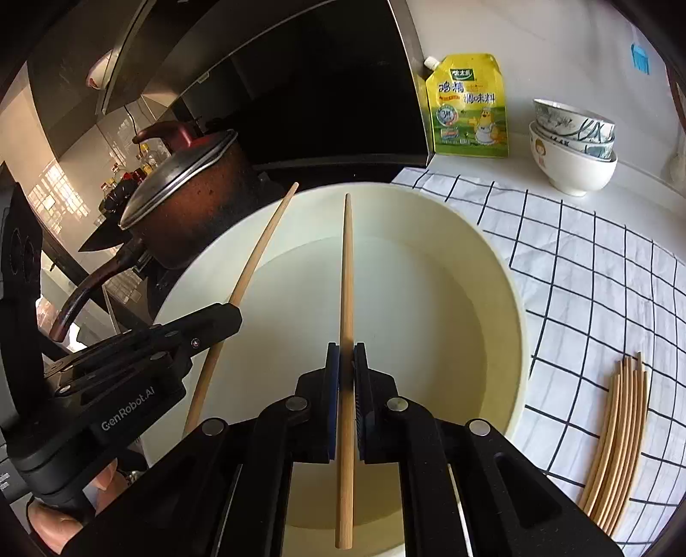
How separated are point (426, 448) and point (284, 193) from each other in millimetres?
345

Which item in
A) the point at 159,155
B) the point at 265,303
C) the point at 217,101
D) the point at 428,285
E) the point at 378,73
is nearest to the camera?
the point at 428,285

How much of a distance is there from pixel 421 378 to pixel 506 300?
0.076 metres

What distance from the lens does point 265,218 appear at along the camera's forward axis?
254mm

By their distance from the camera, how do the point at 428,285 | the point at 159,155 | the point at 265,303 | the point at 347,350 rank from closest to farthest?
the point at 347,350, the point at 428,285, the point at 265,303, the point at 159,155

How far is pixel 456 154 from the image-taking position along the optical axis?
356mm

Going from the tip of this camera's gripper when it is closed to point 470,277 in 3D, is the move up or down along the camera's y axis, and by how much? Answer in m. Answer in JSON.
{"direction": "up", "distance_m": 0.047}

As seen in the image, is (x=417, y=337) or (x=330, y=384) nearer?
(x=330, y=384)

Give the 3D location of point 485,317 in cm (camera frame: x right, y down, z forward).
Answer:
(9.5, 1.7, 16.1)

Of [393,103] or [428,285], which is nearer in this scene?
[428,285]

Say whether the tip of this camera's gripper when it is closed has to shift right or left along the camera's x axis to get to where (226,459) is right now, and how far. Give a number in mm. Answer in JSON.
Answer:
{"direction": "left", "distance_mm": 35}

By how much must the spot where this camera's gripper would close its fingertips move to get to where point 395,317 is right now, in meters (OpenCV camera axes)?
(0.038, -0.017, 0.068)

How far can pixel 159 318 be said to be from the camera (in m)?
0.207

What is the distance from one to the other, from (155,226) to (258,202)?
0.129 meters

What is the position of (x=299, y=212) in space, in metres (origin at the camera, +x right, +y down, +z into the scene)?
(-0.045, -0.081, 0.254)

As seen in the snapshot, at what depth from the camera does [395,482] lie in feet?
0.421

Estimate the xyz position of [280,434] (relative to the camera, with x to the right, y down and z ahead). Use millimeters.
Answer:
(-18, 40, 65)

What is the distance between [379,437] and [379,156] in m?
0.436

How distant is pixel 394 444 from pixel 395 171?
0.392 m

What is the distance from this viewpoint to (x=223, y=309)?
0.140 meters

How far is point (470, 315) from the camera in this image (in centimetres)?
17.7

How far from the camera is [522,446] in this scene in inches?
5.09

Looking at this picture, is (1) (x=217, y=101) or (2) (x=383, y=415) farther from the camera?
(1) (x=217, y=101)

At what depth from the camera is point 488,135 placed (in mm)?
307

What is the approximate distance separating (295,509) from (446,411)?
12.1 centimetres

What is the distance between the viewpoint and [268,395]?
18.8cm

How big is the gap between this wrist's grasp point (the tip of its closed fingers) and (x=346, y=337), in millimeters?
14
